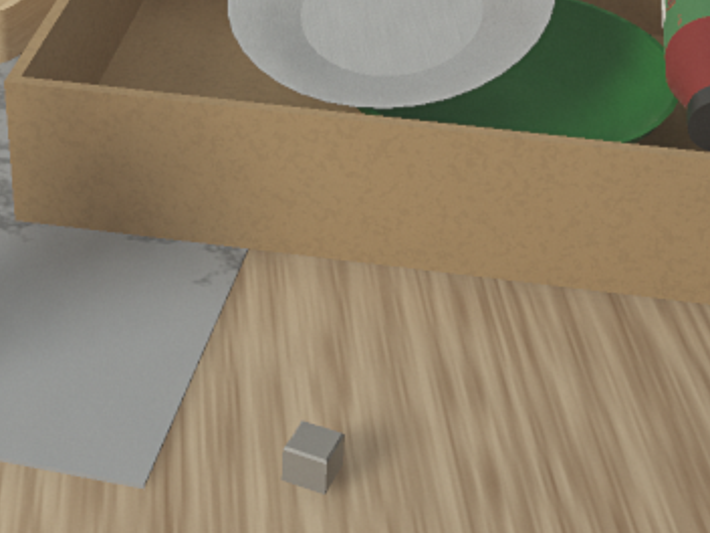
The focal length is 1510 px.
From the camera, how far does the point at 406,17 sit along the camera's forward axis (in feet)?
2.519

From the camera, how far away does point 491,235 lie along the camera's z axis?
26.68 inches

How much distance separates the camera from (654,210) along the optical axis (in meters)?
0.660

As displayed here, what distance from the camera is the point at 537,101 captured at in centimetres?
80.9

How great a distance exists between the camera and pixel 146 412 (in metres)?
0.605

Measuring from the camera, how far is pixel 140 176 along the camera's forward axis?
0.682 meters

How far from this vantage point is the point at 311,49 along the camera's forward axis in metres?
0.758

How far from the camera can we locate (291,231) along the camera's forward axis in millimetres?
690
